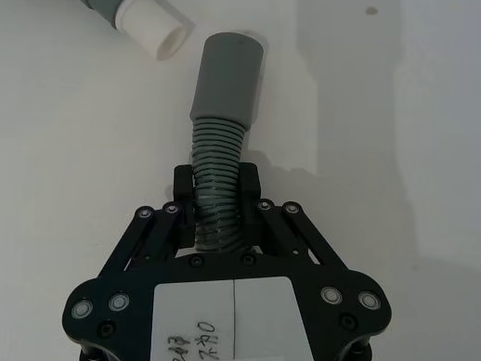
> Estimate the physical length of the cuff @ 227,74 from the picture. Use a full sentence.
The longest measurement of the cuff @ 227,74 is around 4.2 cm.
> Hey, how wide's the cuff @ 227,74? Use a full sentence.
The real-world width of the cuff @ 227,74 is close to 2.9 cm.
